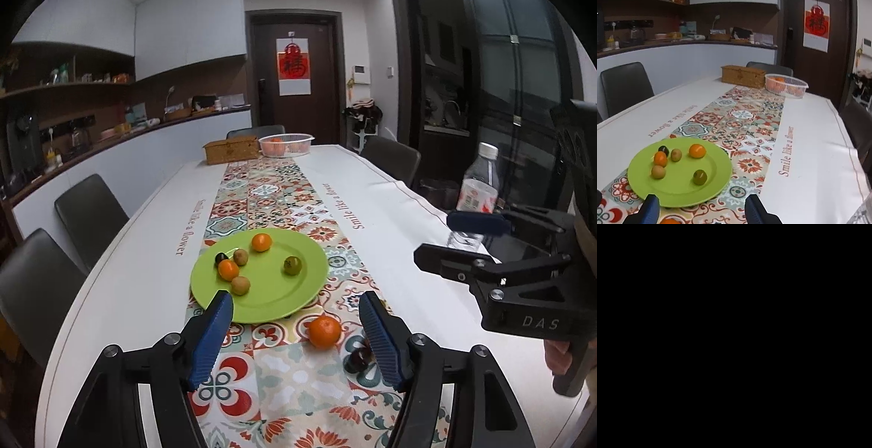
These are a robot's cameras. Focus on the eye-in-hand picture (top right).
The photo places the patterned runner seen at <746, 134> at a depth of 53.6 cm.
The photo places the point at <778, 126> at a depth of 61.2 cm.
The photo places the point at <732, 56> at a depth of 200.2 cm.
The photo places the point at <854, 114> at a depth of 68.3 cm.
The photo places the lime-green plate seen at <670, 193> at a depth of 28.7 cm.
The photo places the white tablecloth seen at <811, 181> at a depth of 37.1 cm.
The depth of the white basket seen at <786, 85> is 92.7 cm.
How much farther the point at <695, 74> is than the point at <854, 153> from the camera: 157.9 cm.
